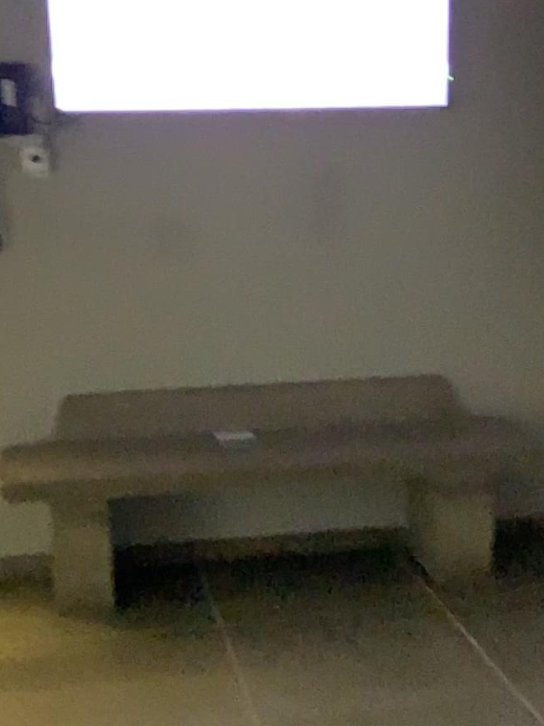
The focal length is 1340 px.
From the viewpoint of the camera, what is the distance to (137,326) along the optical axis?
14.5 ft

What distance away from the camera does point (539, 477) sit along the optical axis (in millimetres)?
4676

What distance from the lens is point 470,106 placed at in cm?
446

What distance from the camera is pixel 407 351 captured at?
4.57m

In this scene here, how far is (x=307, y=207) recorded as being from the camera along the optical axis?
4434mm

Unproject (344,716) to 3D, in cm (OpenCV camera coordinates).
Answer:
(18, 89, 329)

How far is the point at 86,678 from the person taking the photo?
3585mm

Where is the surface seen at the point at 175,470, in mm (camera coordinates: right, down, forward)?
(-290, 324, 3991)

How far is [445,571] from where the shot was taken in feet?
14.0

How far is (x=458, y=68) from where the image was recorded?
14.5ft

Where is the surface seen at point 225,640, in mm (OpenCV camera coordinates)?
(-136, 804, 3822)

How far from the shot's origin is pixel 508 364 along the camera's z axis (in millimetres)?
4639
